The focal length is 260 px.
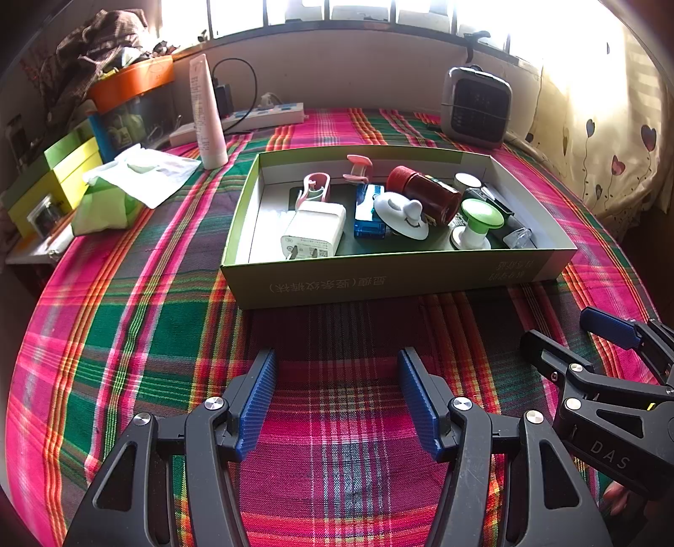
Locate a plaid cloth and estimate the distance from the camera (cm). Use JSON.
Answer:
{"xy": [126, 336], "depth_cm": 12.9}

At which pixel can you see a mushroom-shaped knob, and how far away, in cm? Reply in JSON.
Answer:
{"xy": [479, 221], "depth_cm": 14.7}

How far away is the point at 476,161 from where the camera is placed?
0.732ft

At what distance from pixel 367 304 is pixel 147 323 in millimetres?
141

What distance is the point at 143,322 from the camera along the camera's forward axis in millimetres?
136

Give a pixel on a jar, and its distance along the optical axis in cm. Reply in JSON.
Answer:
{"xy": [426, 195], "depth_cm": 17.6}

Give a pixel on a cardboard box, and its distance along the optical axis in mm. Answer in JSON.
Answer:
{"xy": [395, 274], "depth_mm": 130}

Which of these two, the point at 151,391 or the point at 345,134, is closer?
the point at 151,391

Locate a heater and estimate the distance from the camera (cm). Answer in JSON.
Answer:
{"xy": [477, 107], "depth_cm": 28.8}

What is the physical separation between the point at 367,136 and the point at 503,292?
0.933 feet

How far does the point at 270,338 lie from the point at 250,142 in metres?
0.316

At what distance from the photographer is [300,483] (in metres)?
0.087

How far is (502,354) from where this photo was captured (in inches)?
4.83

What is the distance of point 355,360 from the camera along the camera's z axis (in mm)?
125

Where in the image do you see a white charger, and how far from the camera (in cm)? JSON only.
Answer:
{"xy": [314, 230], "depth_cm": 15.2}

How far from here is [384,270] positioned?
12.6 cm

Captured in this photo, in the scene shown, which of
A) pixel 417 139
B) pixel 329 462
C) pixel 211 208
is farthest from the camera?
pixel 417 139

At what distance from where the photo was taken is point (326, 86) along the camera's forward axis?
44.7 cm

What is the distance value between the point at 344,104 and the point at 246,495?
0.640 metres

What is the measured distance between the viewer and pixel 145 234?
19.5 centimetres

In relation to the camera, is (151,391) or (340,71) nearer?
(151,391)

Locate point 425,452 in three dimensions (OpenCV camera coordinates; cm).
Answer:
(4.0, 7.5, 9.4)

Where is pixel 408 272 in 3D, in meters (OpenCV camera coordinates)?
(0.037, -0.007, 0.129)
